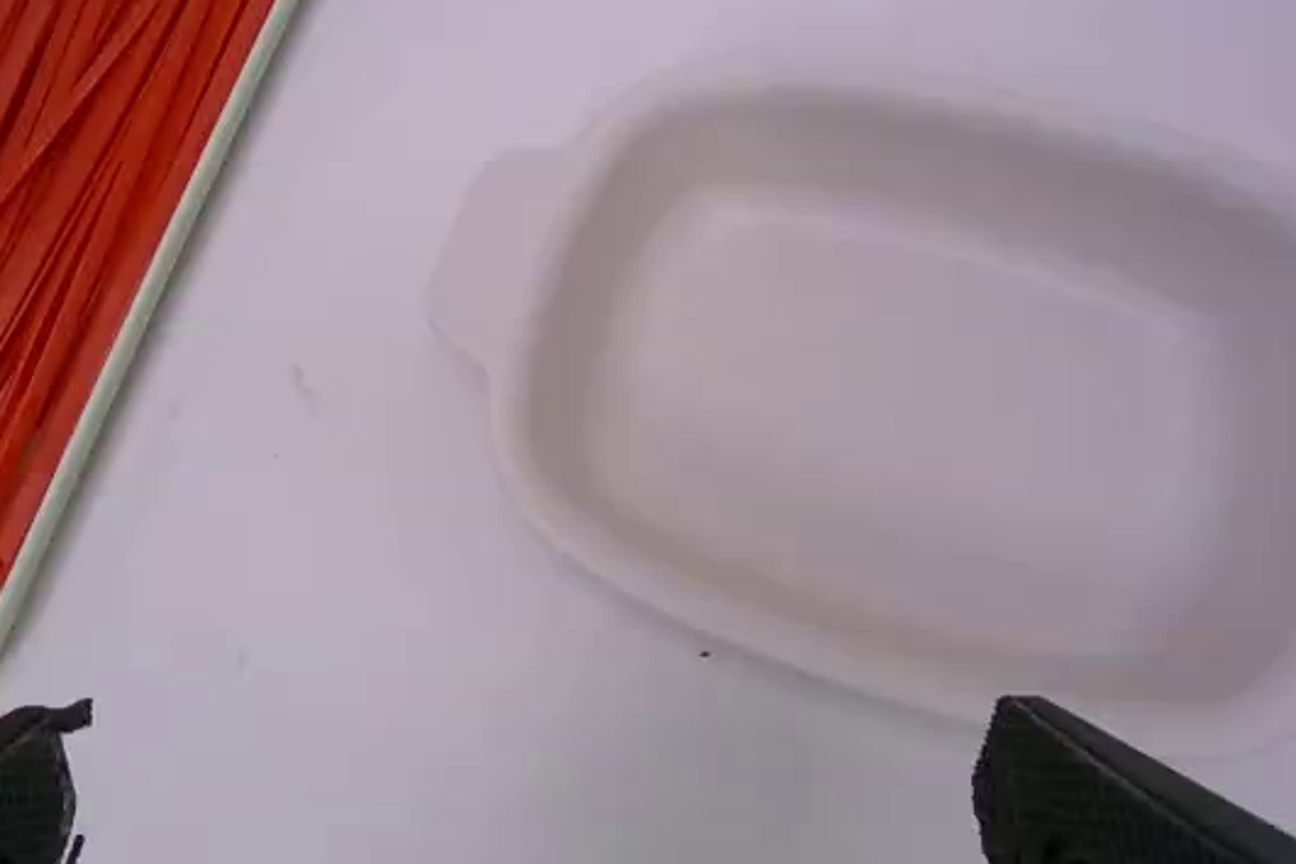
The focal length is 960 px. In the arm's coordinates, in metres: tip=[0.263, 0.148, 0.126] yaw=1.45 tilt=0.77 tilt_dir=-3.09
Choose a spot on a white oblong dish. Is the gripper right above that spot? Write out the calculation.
White oblong dish: pixel (889, 396)
Spot straight below the gripper: (642, 723)
Gap right in the picture ≈ 0.070 m
Gap up in the picture ≈ 0.083 m
Picture right, in the arm's axes = (cos(yaw), sin(yaw)) = (cos(1.45), sin(1.45)) = (0.121, 0.993)
Picture up, in the arm's axes = (-sin(yaw), cos(yaw)) = (-0.993, 0.121)
Move = gap right × picture right + gap up × picture up = 0.070 × (0.121, 0.993) + 0.083 × (-0.993, 0.121) = (-0.074, 0.080) m
Target = tip + move = (0.263, 0.148) + (-0.074, 0.080) = (0.189, 0.228) m
Length of the move = √((-0.074)² + 0.080²) = 0.109 m
Lined up (within 0.02 m)? 0.109 ≥ 0.02, so no
